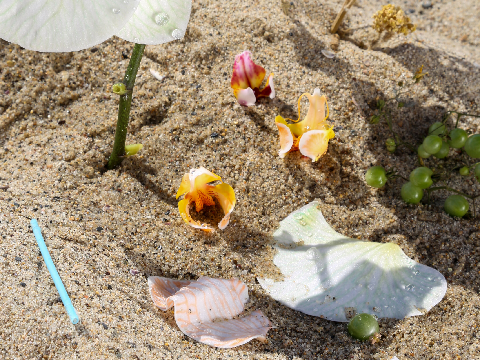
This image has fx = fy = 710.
Operator: depth of the blue plastic straw
No need to be exact.
Robot: 244 mm
Operator: The pointed white petal at pixel [346, 273] length? No need to be exact.
Robot: 65 mm
Operator: Measure the pointed white petal at pixel [346, 273] to the blue plastic straw at pixel [54, 273], straight line. No need to be exact.
Robot: 110 mm
